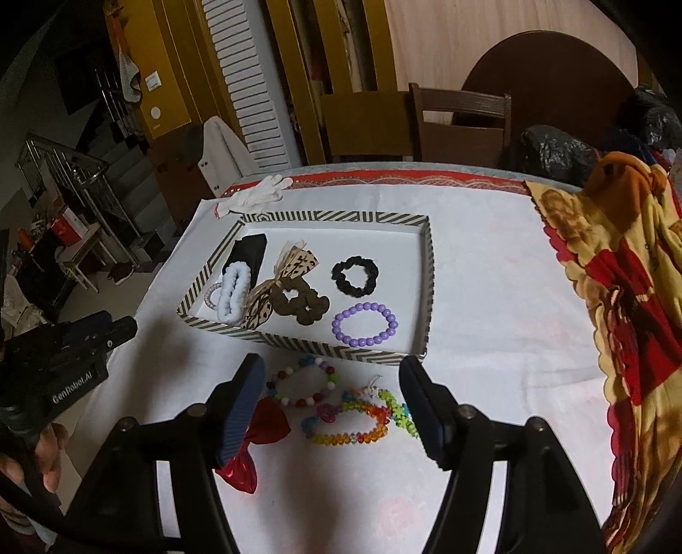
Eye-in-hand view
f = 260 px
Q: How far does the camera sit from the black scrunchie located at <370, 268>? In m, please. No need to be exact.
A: 0.34 m
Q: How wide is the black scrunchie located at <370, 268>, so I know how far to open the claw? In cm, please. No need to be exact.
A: 6 cm
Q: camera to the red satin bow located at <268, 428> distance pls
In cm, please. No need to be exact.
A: 22 cm
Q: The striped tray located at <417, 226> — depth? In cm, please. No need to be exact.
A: 38 cm
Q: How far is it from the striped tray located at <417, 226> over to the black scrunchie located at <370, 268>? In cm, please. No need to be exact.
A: 11 cm
